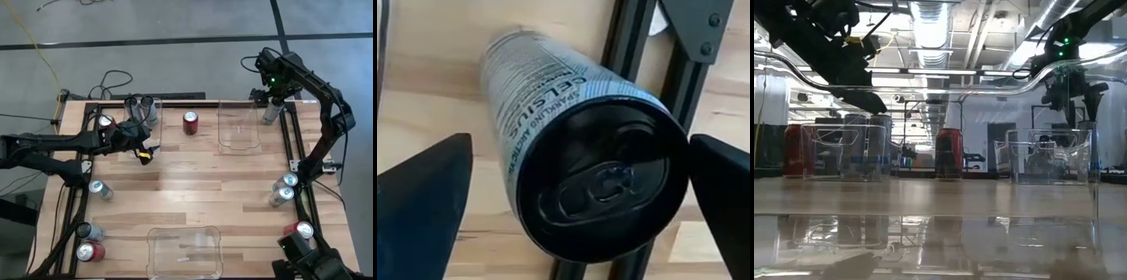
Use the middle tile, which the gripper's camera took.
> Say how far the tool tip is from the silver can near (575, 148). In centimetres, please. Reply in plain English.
The gap between the jaw tips and the silver can near (575, 148) is about 0.8 centimetres.
